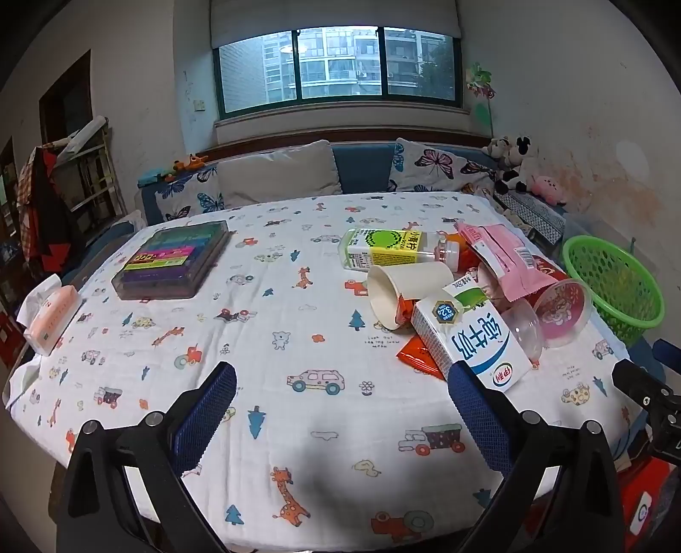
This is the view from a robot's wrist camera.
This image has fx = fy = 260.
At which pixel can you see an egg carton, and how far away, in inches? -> I can't spot any egg carton.
Give a pixel on the patterned tablecloth, and its distance along the optical axis in inches. -> <273, 324>, 11.9 in
Depth estimate for the orange packet at pixel <420, 356>, please. Measure in inches. Reply in plain English. -> It's 9.3 in away.
Say which is more distant from the camera: the paper cup at pixel <405, 290> or pixel <146, 272>. Reply in plain English. -> My answer is pixel <146, 272>.
